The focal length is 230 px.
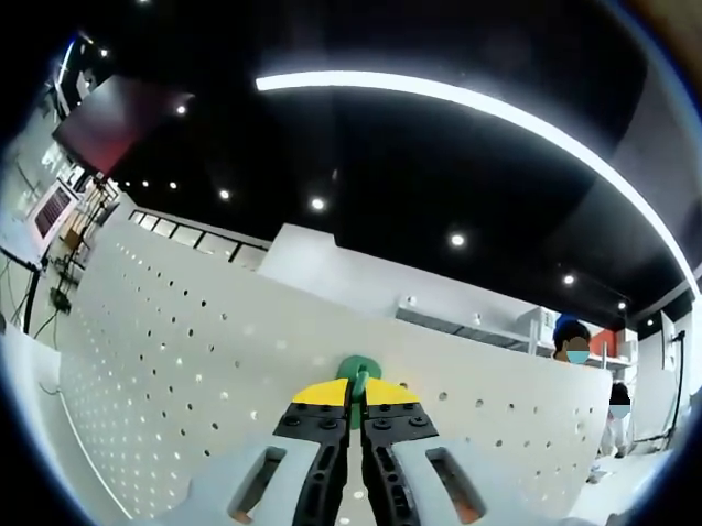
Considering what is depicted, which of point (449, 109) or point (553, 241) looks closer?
point (449, 109)

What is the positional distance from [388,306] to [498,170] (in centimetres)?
189.2

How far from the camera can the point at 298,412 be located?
0.070 meters

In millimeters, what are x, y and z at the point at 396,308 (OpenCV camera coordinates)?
(401, 405, 2016)

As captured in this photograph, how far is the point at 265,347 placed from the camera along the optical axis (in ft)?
0.444

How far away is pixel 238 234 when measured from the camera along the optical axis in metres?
3.859

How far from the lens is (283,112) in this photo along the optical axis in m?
1.893

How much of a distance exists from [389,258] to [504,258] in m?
1.474

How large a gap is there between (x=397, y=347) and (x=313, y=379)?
5.4 centimetres

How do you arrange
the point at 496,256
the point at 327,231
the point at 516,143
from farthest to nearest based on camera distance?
the point at 327,231
the point at 496,256
the point at 516,143

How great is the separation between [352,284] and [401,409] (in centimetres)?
273.6

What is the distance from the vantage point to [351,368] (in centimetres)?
12.3

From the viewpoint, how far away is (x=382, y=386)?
0.101 metres

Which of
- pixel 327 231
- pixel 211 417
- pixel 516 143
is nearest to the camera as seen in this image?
pixel 211 417

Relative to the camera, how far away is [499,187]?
1.788m

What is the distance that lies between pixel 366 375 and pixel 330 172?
2.458 meters

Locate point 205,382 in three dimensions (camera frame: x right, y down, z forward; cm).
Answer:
(-10.2, 8.2, 12.3)

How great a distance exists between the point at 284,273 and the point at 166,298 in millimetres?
2618

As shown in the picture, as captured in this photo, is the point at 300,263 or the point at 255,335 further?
the point at 300,263

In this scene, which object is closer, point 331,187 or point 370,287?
point 331,187

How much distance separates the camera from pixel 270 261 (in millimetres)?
2788

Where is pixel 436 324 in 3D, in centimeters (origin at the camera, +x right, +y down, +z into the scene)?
(84.3, 59.8, 212.5)

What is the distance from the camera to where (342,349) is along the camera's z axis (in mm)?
133
